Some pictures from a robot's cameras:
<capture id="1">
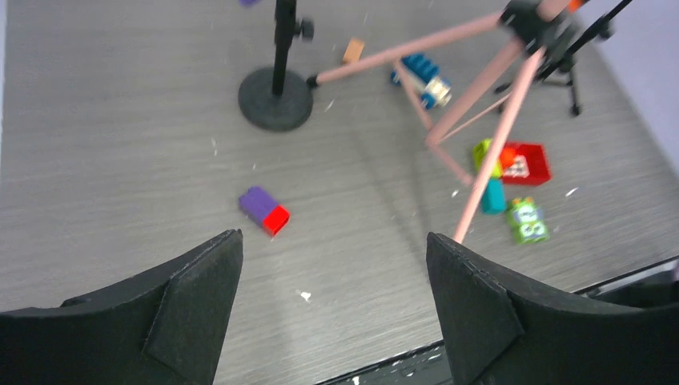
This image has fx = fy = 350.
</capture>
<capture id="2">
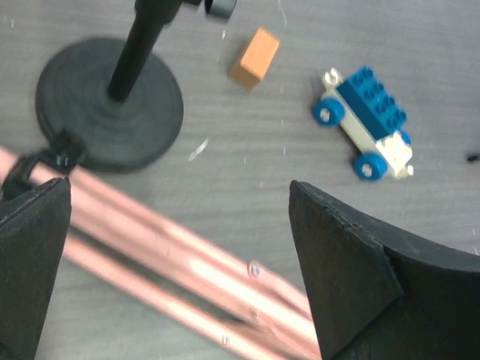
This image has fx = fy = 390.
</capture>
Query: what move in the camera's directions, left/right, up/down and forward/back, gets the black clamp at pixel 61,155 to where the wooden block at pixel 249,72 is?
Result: 13.1 cm to the right, 6.9 cm up, 10.2 cm forward
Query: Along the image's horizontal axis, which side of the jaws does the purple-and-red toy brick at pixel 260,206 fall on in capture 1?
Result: left
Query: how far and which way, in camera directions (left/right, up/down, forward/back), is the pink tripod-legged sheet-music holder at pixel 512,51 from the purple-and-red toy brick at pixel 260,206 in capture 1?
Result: 27.4 cm to the right, 16.0 cm up, 8.6 cm back
